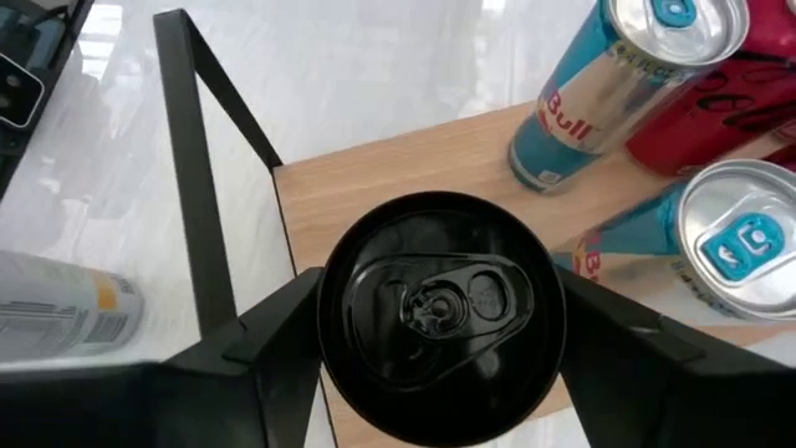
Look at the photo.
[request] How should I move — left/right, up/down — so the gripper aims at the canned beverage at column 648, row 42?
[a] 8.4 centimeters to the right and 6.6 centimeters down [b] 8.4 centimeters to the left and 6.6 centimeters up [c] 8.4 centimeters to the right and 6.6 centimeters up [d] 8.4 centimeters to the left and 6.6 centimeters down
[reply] c
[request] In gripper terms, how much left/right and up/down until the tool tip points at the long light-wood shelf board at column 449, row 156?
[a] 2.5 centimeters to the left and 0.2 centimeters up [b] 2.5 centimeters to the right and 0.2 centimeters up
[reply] b
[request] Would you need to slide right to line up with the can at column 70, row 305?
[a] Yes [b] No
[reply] b
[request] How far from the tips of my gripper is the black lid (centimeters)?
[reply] 1.8 centimeters
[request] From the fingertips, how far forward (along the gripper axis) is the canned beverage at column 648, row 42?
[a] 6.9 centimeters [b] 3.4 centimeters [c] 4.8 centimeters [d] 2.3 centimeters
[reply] a
